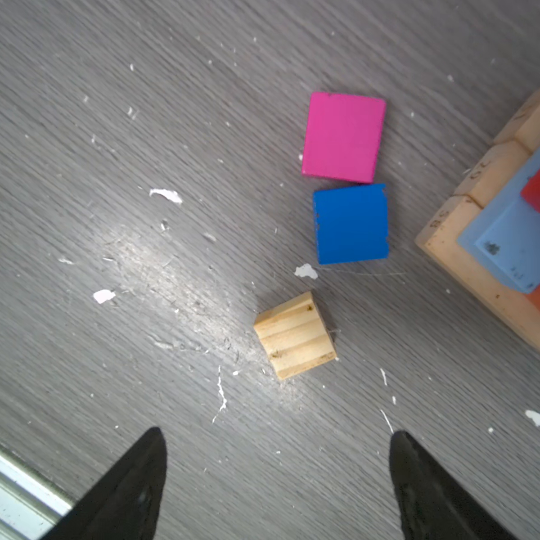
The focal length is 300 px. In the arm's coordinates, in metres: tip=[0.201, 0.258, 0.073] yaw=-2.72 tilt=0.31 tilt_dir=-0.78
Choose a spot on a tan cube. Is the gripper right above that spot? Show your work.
Tan cube: at (294, 336)
Going straight down, the gripper lands at: (289, 369)
Offset right in the picture ≈ 0.002 m
Offset up in the picture ≈ 0.015 m
Picture right, in the arm's axes = (cos(yaw), sin(yaw)) = (cos(-2.72), sin(-2.72)) = (-0.912, -0.409)
Picture up, in the arm's axes = (-sin(yaw), cos(yaw)) = (0.409, -0.912)
Move = offset right × picture right + offset up × picture up = 0.002 × (-0.912, -0.409) + 0.015 × (0.409, -0.912) = (0.004, -0.014) m
Goal = tip + move = (0.201, 0.258) + (0.004, -0.014) = (0.205, 0.244) m
Distance to move = √(0.004² + (-0.014)²) = 0.015 m
Lined up (within 0.02 m)? 0.015 < 0.02, so yes
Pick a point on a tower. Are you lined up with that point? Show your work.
Tower: at (519, 244)
Going straight down, the gripper lands at: (289, 369)
Offset right in the picture ≈ 0.083 m
Offset up in the picture ≈ 0.056 m
Picture right, in the arm's axes = (cos(yaw), sin(yaw)) = (cos(-2.72), sin(-2.72)) = (-0.912, -0.409)
Picture up, in the arm's axes = (-sin(yaw), cos(yaw)) = (0.409, -0.912)
Move = offset right × picture right + offset up × picture up = 0.083 × (-0.912, -0.409) + 0.056 × (0.409, -0.912) = (-0.053, -0.085) m
Goal = tip + move = (0.201, 0.258) + (-0.053, -0.085) = (0.148, 0.173) m
Distance to move = √((-0.053)² + (-0.085)²) = 0.100 m
Lined up (within 0.02 m)? 0.100 ≥ 0.02, so no
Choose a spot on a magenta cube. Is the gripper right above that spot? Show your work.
Magenta cube: at (344, 136)
Going straight down, the gripper lands at: (289, 369)
Offset right in the picture ≈ 0.020 m
Offset up in the picture ≈ 0.094 m
Picture right, in the arm's axes = (cos(yaw), sin(yaw)) = (cos(-2.72), sin(-2.72)) = (-0.912, -0.409)
Picture up, in the arm's axes = (-sin(yaw), cos(yaw)) = (0.409, -0.912)
Move = offset right × picture right + offset up × picture up = 0.020 × (-0.912, -0.409) + 0.094 × (0.409, -0.912) = (0.020, -0.094) m
Goal = tip + move = (0.201, 0.258) + (0.020, -0.094) = (0.221, 0.164) m
Distance to move = √(0.020² + (-0.094)²) = 0.096 m
Lined up (within 0.02 m)? 0.096 ≥ 0.02, so no
